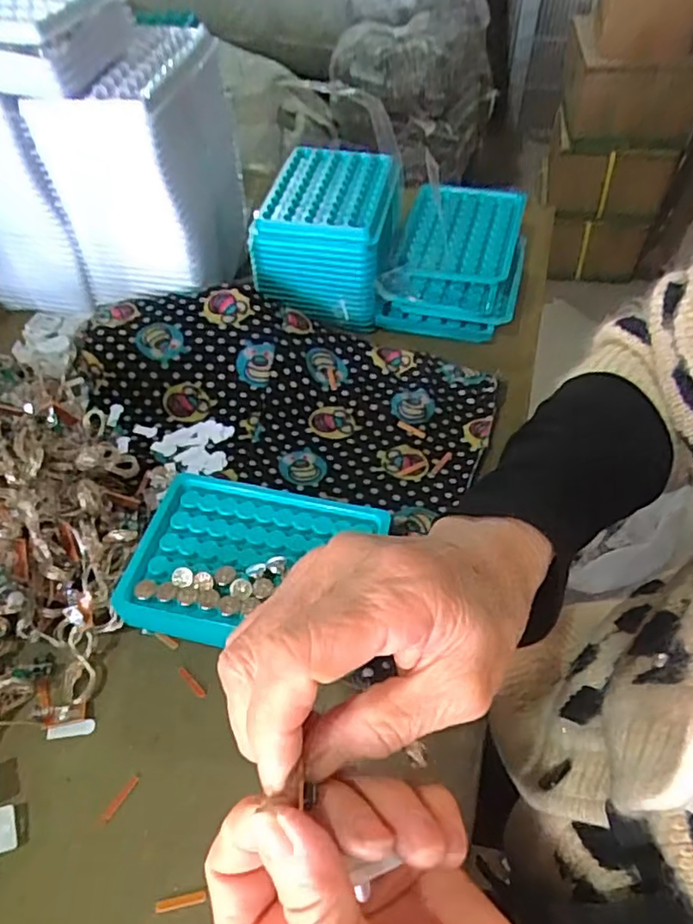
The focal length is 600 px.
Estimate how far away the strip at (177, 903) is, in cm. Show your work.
Endpoints: (154, 909), (206, 895)
Real span ≈ 2.4 cm
Span in pixels = √((206 − 154)² + (909 − 895)²) = 54 px
Depth = focal length × real span / span in pixels = 600 × 2.4 / 54 = 26.7 cm
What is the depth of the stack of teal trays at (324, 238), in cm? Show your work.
Endpoints: (324, 148), (325, 322)
Real span ≈ 13.9 cm
Span in pixels = √((325 − 324)² + (322 − 148)²) = 174 px
Depth = focal length × real span / span in pixels = 600 × 13.9 / 174 = 47.9 cm
